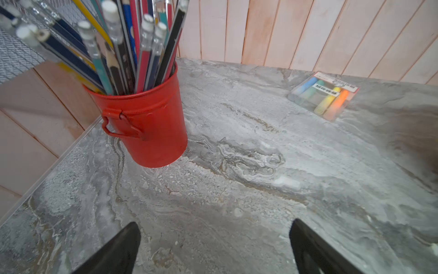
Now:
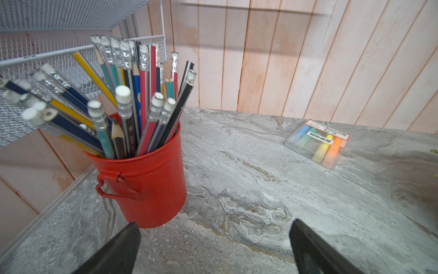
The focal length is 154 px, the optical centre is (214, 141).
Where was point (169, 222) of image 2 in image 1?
[172, 163]
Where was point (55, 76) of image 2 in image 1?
[42, 4]
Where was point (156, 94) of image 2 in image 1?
[145, 16]
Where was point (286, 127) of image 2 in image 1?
[291, 80]
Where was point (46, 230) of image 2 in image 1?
[66, 167]
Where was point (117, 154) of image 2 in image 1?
[116, 89]
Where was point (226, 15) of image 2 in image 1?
out of view
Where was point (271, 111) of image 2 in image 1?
[278, 63]
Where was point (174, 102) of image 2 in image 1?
[165, 28]
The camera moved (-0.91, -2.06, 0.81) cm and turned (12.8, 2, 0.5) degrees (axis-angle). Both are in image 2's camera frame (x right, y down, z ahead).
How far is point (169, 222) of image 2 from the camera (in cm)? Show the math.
Same point in image 1: (172, 163)
Lens distortion: small, but non-square pixels can throw off triangulation
Depth ≈ 20.6 cm
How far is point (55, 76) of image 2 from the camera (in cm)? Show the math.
Same point in image 1: (42, 4)
Lens distortion: small, but non-square pixels can throw off triangulation
Depth ≈ 12.6 cm
